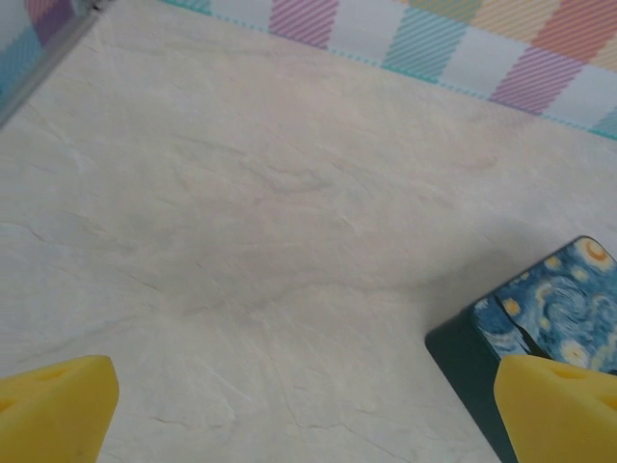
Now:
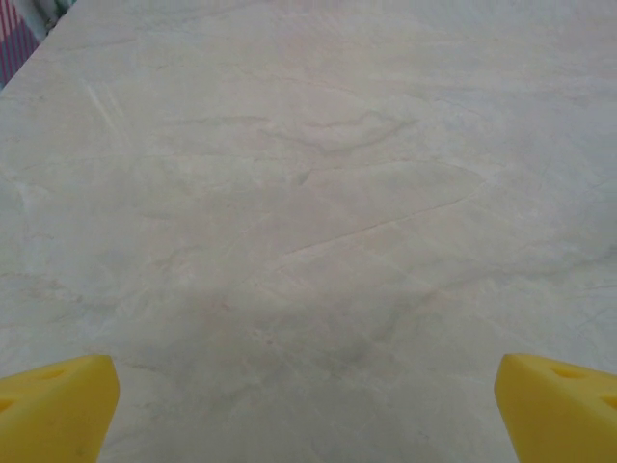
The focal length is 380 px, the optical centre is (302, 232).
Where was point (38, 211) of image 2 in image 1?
[87, 175]
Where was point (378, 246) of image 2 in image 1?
[287, 253]
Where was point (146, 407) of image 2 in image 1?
[148, 305]
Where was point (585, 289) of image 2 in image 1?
[377, 300]
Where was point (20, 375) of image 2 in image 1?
on the gripper
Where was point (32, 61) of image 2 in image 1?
[82, 46]
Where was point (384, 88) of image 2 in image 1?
[321, 155]
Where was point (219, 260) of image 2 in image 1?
[199, 238]
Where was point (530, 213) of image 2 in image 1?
[370, 256]
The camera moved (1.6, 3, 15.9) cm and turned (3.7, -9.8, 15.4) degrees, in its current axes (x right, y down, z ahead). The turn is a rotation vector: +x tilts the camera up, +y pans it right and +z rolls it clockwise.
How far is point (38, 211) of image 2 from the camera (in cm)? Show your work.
Match in image 1: (87, 175)
Lens distortion: small
Corrected for the turn = (87, 175) rotated by (-3.7, 9.8, -15.4) degrees = (162, 249)
Disparity in x = 162 - 38 = 124 px
Pixels from centre = 162 - 302 = -140 px
Depth = (focal length * move right - pixels from centre * move ahead) / disparity = (380 * 1.6 - (-140) * 15.9) / 124 = (608 - (-2226)) / 124 = 2834 / 124 = 22.9 cm
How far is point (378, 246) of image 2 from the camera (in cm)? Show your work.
Match in image 1: (287, 253)
Lens distortion: small
Corrected for the turn = (287, 253) rotated by (-3.7, 9.8, -15.4) degrees = (361, 272)
Disparity in y = 272 - 246 = 26 px
Pixels from centre = 272 - 232 = 40 px
Depth = (focal length * move down - pixels from centre * move ahead) / disparity = (380 * 3 - 40 * 15.9) / 26 = (1140 - 636) / 26 = 504 / 26 = 19.4 cm
